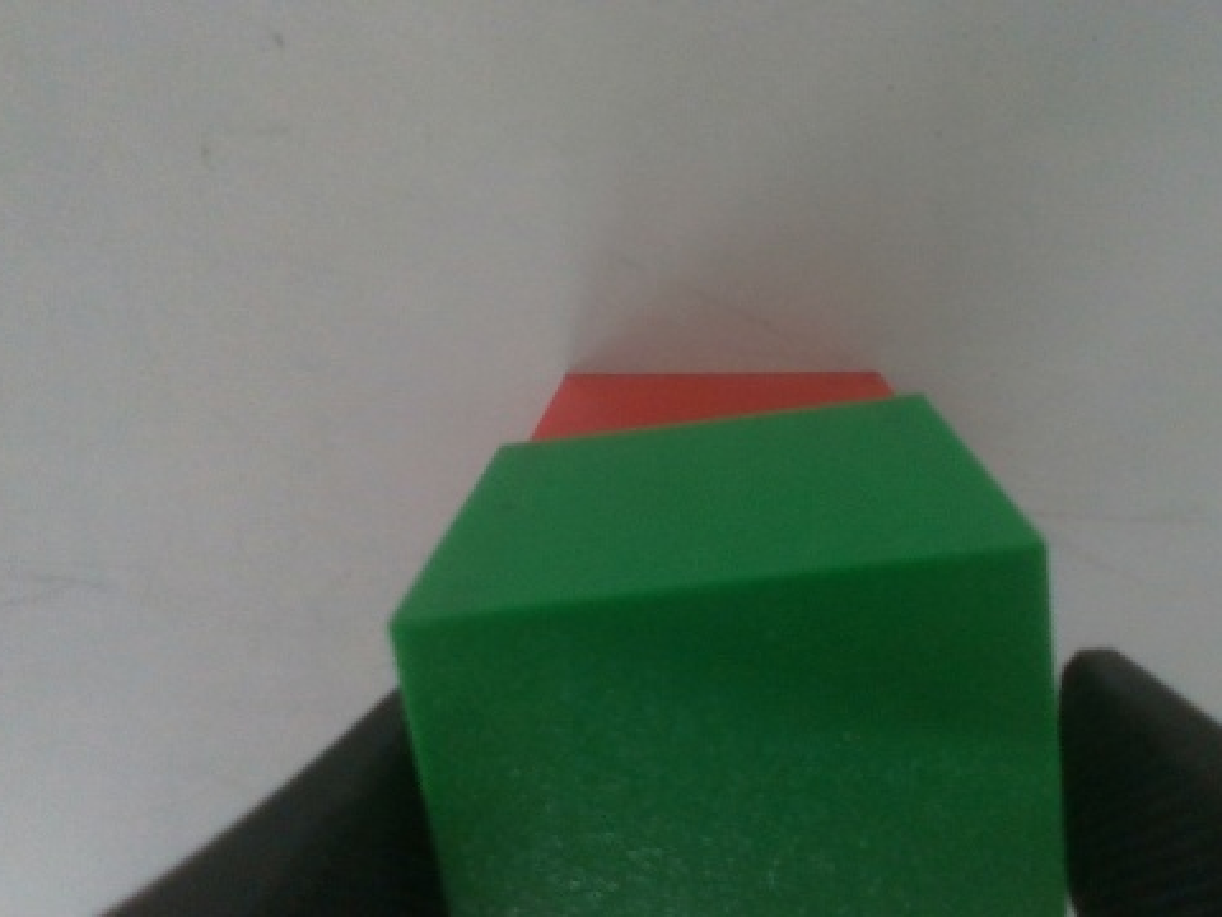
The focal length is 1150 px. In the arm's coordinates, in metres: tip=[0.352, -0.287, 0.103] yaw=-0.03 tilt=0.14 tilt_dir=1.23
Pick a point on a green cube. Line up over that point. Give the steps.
Green cube: at (726, 666)
Where the gripper would land: (787, 741)
Gap right in the picture ≈ -0.006 m
Gap up in the picture ≈ 0.019 m
Picture right, in the arm's axes = (cos(yaw), sin(yaw)) = (cos(-0.03), sin(-0.03)) = (1.000, -0.030)
Picture up, in the arm's axes = (-sin(yaw), cos(yaw)) = (0.030, 1.000)
Move = gap right × picture right + gap up × picture up = -0.006 × (1.000, -0.030) + 0.019 × (0.030, 1.000) = (-0.005, 0.019) m
Target = tip + move = (0.352, -0.287) + (-0.005, 0.019) = (0.347, -0.268) m
Length of the move = √((-0.005)² + 0.019²) = 0.01965 m
Lined up before moving (within 0.02 m)? 0.01965 < 0.02, so yes
